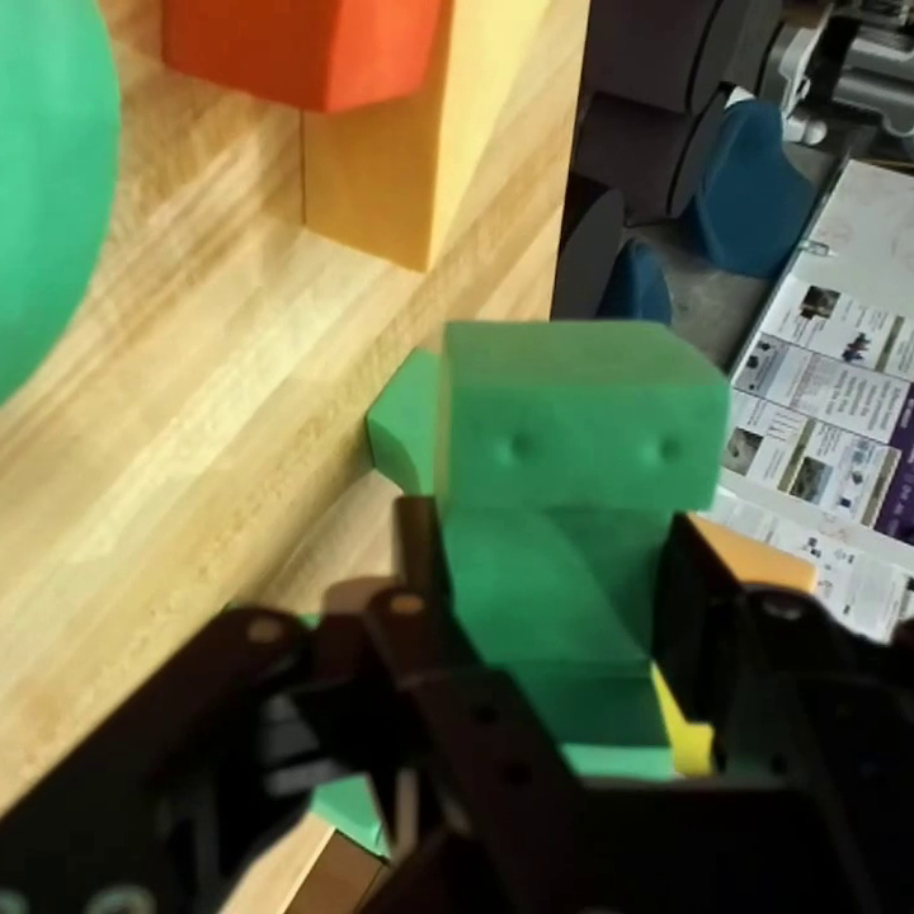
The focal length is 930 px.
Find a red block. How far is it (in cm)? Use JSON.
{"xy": [323, 55], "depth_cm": 15.6}
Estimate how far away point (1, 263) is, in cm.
11.1
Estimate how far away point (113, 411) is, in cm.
20.2
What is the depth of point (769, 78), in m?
5.107
